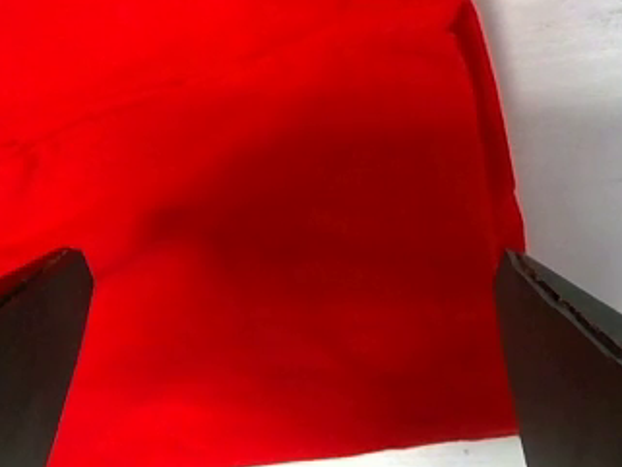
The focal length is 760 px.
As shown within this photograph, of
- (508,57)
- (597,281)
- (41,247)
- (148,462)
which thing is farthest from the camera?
(148,462)

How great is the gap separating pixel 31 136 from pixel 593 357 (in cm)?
14.5

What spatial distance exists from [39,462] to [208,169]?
8.0cm

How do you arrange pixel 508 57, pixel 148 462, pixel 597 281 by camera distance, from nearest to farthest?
1. pixel 508 57
2. pixel 597 281
3. pixel 148 462

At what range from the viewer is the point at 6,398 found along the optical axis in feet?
0.374

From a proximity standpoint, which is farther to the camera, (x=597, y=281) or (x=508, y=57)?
(x=597, y=281)

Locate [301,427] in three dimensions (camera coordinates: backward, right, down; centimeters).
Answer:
(-21.8, -0.3, 5.5)

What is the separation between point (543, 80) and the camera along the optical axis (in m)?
0.162

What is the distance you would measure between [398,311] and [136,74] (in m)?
0.087

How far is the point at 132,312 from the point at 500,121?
0.111 metres

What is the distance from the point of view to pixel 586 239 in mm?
178

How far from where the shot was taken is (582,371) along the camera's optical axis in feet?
0.337

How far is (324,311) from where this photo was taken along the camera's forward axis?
200 mm

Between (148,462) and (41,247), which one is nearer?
(41,247)

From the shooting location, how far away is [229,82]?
0.174 metres

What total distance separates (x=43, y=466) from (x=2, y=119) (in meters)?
0.095

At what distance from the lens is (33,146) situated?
0.191 metres

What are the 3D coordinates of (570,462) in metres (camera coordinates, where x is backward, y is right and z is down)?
(-0.108, 0.037, 0.032)

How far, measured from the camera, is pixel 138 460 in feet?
0.773

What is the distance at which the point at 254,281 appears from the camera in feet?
0.653

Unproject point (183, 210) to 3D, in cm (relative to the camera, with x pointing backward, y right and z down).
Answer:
(-19.2, -3.2, -0.6)

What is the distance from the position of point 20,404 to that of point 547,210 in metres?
0.120

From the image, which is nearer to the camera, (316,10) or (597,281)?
(316,10)
